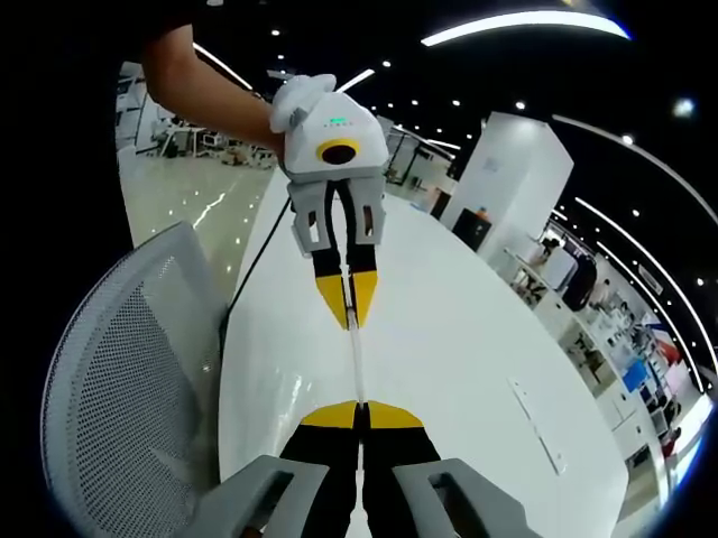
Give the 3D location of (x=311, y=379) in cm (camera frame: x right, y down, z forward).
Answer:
(-6.6, 12.7, 31.6)

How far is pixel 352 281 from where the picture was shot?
0.210 m

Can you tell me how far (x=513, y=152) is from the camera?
241.1 centimetres

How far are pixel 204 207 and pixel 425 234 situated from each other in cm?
268.0

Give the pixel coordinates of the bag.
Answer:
[357,363]

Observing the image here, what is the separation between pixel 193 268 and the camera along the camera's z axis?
29.6 centimetres

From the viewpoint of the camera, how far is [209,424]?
0.223 metres

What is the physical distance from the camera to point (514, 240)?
107.65 inches

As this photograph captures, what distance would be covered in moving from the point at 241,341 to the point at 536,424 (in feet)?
2.083

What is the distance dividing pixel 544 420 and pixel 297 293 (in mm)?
661

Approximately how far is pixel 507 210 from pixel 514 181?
435 millimetres

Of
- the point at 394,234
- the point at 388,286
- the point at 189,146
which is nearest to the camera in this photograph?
the point at 388,286

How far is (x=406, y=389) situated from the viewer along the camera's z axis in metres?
0.362

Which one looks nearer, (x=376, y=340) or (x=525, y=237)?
(x=376, y=340)

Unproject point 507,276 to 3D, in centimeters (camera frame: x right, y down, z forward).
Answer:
(215.3, -18.8, 299.6)

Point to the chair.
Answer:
[123,359]

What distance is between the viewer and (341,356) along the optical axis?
1.210 ft

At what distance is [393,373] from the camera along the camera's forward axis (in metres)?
0.379

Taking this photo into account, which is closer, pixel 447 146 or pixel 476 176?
pixel 476 176
